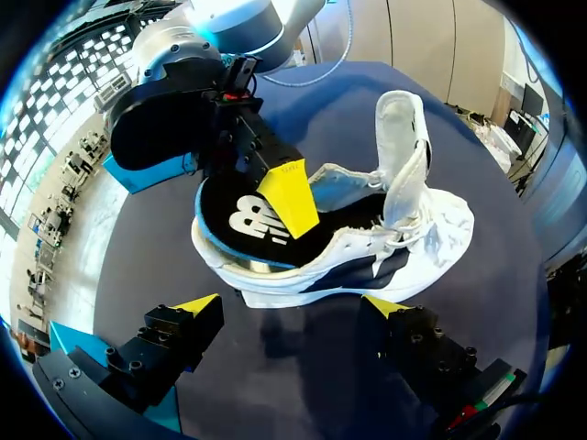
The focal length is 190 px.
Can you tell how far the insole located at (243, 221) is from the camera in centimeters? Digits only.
12
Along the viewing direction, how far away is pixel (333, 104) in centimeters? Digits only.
40
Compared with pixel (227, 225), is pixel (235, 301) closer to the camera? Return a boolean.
false
